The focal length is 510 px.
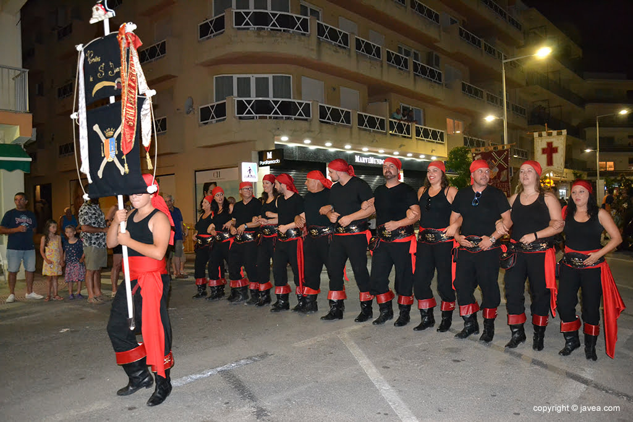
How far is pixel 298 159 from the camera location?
21172 millimetres

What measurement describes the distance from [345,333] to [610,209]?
50.7 feet

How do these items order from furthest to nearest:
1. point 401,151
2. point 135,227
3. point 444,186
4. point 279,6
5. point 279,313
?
point 401,151
point 279,6
point 279,313
point 444,186
point 135,227

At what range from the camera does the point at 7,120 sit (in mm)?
13359

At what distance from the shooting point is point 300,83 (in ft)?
70.6

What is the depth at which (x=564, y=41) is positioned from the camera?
5175cm

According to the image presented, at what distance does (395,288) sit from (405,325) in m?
0.50

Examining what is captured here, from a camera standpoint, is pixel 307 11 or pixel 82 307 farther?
pixel 307 11

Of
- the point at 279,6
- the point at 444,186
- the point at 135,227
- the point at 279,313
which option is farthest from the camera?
the point at 279,6

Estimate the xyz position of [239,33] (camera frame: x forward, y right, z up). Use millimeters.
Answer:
(19453, -2909, 6728)

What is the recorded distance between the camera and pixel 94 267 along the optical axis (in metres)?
9.06

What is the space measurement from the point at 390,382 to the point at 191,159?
18550 mm

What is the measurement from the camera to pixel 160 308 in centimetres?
434

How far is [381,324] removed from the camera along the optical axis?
6.88 metres

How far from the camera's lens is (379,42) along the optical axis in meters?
26.1

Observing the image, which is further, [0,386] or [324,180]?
[324,180]

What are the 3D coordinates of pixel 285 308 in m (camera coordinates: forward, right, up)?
(8.02, -0.48, -1.52)

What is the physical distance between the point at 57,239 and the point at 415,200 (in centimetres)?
681

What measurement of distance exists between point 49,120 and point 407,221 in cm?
3007

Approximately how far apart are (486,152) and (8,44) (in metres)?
14.0

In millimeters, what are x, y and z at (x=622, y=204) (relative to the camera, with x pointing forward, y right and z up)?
(16672, 9901, 220)

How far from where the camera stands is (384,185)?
7.05 metres
